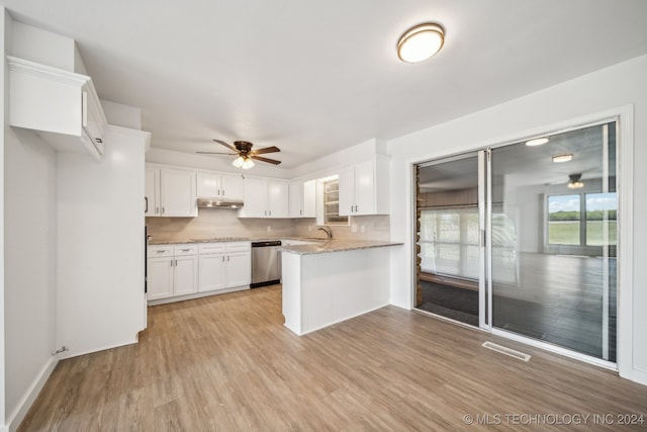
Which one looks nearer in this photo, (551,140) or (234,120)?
(551,140)

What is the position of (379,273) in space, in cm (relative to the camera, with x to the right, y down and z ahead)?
(86, 89, 376)

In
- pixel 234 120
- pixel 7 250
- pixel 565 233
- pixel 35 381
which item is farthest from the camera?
pixel 234 120

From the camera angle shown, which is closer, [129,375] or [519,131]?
[129,375]

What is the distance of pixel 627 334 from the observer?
202 centimetres

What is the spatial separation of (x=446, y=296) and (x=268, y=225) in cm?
396

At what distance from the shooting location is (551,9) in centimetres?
151

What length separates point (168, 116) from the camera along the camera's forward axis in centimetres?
303

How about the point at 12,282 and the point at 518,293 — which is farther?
the point at 518,293

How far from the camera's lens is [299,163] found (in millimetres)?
5496

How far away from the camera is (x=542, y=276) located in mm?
2541

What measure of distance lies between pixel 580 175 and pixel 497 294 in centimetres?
145

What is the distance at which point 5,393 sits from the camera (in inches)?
57.9

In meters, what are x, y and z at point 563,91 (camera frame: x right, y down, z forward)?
(2.29, -1.19, 2.33)

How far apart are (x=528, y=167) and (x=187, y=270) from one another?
492 centimetres

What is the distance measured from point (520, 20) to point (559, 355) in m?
2.92

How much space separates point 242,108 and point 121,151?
1321mm

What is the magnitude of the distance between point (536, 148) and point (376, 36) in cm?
211

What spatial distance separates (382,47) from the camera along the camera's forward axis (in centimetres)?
183

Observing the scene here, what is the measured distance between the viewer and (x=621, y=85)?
205cm

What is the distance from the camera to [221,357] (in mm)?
2357

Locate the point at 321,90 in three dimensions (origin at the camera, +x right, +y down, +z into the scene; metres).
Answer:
(-0.02, -1.26, 2.45)

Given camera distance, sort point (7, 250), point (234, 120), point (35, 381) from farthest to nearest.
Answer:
point (234, 120) → point (35, 381) → point (7, 250)
